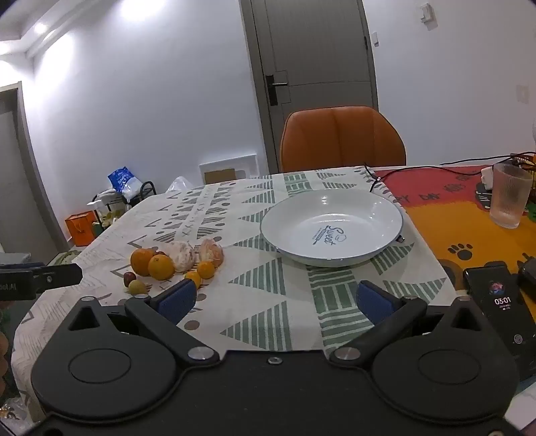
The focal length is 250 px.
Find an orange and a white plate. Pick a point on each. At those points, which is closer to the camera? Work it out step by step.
Orange: pixel (160, 267), depth ~ 33.6 cm
White plate: pixel (326, 227), depth ~ 39.8 cm
Depths: 33.6 < 39.8
Closer: orange
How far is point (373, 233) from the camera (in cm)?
35.6
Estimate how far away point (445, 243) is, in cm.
32.0
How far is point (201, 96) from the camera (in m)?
1.674
